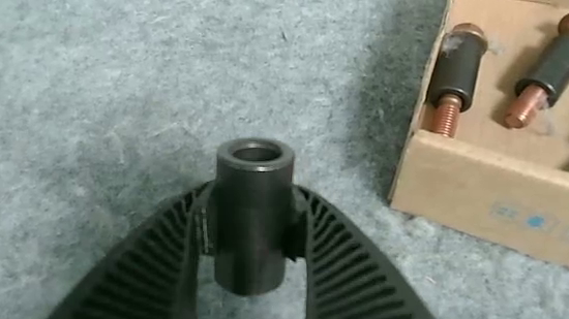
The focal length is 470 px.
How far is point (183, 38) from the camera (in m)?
0.26
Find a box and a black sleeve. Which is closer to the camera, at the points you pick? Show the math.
Box: at (492, 185), depth ≈ 14.5 cm
Black sleeve: at (251, 210), depth ≈ 11.3 cm
Comparison: 11.3 < 14.5
Answer: black sleeve
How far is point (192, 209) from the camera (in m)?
0.11
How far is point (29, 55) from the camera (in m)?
0.26
